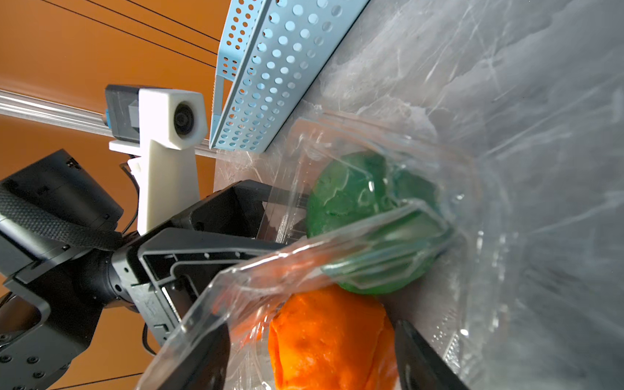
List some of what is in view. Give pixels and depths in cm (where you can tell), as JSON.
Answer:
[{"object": "bright orange fruit", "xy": [329, 355], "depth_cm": 10.6}, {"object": "box lid", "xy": [291, 268]}, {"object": "clear box", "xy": [351, 131]}, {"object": "dark green fruit", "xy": [364, 207]}, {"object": "grey-veined table", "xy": [538, 93], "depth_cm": 10.5}]

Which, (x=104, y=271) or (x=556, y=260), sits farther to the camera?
(x=104, y=271)

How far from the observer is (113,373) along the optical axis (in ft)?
1.989

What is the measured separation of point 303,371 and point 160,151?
14.7 centimetres

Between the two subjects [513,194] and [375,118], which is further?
[375,118]

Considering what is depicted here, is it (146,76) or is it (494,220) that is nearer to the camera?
(494,220)

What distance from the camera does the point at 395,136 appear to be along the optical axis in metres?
0.170

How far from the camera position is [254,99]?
0.291 m

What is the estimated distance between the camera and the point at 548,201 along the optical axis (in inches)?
3.86

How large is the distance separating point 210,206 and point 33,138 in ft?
2.705

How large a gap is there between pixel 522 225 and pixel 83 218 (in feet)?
0.869

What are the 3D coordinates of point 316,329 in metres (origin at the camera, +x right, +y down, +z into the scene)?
(0.002, 0.056, 0.111)

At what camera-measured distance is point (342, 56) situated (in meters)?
0.242

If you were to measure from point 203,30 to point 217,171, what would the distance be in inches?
14.44

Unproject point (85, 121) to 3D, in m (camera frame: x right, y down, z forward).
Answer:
(-0.641, -0.193, 0.699)

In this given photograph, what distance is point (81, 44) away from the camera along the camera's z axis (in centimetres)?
52.3

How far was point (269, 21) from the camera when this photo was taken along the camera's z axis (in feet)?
0.712

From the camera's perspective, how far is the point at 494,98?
0.120m
